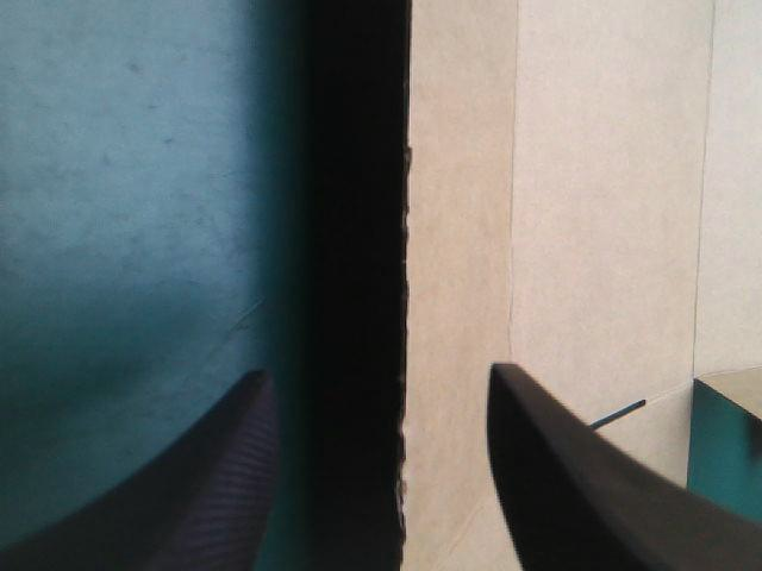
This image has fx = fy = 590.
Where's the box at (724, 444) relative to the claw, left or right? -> right
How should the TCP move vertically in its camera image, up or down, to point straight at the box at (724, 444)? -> down
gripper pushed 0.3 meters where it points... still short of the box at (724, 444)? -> no
